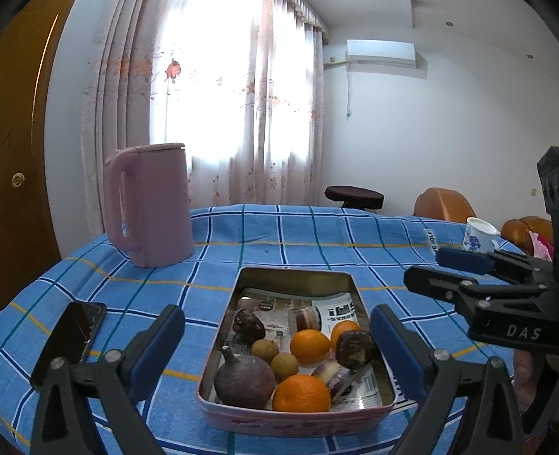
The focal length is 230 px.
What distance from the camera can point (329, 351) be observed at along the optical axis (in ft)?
0.684

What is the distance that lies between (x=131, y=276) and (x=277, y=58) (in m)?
1.919

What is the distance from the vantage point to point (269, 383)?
149mm

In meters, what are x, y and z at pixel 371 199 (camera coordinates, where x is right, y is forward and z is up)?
(0.888, 2.089, 0.277)

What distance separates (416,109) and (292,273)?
2682mm

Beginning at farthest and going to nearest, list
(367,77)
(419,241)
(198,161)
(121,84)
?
(367,77), (198,161), (121,84), (419,241)

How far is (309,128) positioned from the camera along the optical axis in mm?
2247

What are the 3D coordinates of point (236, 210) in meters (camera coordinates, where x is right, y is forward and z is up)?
(-0.097, 0.519, 0.040)

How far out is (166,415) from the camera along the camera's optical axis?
129 millimetres

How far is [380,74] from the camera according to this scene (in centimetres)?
205.8

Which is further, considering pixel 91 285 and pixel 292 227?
pixel 292 227

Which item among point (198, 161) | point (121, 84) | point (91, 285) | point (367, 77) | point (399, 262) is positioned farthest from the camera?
point (367, 77)

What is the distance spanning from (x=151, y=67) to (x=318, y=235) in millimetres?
1032

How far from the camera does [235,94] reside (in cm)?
127.5

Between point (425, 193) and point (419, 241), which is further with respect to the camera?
point (425, 193)

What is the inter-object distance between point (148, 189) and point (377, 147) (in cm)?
257.8

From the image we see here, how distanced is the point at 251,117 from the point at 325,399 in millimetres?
1510

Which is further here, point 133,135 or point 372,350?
point 133,135

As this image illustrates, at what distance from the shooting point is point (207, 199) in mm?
1288

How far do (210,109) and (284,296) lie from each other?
1.197m

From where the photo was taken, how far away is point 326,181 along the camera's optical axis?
8.919 ft

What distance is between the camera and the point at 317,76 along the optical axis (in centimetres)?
215.8

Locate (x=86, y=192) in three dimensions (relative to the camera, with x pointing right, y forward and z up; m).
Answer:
(-0.718, 0.628, 0.145)
